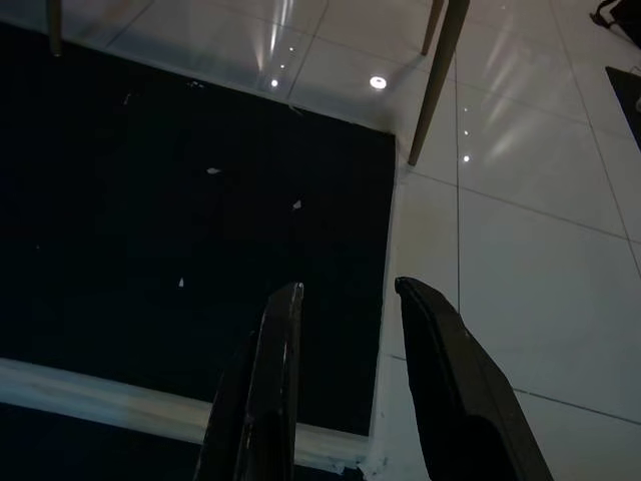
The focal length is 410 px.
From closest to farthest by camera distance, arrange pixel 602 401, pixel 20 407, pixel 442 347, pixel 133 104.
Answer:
pixel 442 347
pixel 20 407
pixel 602 401
pixel 133 104

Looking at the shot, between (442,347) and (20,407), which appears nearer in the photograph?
(442,347)

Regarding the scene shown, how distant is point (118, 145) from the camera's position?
0.971 meters

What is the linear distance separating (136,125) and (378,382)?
82.8 cm

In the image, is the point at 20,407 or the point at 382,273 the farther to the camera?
the point at 382,273

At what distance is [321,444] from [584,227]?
933 mm

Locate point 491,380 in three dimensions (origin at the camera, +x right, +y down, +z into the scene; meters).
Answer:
(0.030, 0.026, 0.073)

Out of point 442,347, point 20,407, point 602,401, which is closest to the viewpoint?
point 442,347

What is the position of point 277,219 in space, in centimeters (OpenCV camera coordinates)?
(-9.9, -3.5, 93.5)

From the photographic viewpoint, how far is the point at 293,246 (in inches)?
35.54

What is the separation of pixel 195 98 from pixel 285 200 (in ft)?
1.371

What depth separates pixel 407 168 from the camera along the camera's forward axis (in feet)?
3.699

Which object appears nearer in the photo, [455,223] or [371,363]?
[371,363]

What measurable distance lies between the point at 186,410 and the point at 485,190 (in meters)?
0.924

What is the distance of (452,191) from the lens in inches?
43.86

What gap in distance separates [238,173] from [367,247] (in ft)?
1.161

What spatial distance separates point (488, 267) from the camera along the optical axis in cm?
98.8

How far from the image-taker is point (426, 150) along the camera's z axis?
3.903 feet

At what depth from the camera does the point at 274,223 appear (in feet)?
3.041

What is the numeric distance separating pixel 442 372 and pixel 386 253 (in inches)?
34.64

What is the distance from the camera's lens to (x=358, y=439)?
70.8 centimetres

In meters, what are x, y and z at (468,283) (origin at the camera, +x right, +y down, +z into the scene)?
(0.340, 0.111, 0.948)

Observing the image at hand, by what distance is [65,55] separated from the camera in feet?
3.692
